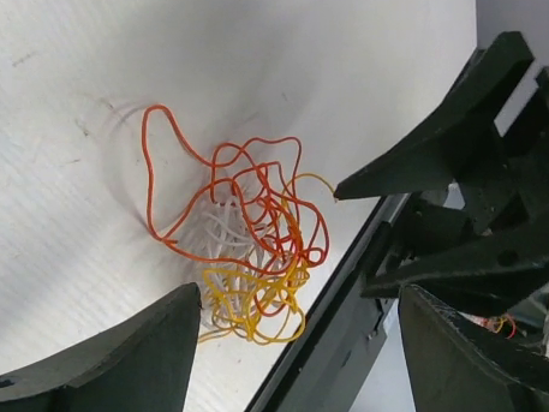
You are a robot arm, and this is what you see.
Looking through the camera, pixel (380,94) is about 16 inches away.
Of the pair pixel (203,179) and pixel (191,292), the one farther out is pixel (203,179).
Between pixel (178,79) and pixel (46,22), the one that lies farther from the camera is pixel (178,79).
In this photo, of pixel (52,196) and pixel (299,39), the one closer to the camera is pixel (52,196).
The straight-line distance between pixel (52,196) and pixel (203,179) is 3 inches.
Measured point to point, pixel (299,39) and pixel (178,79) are 4 inches apart.
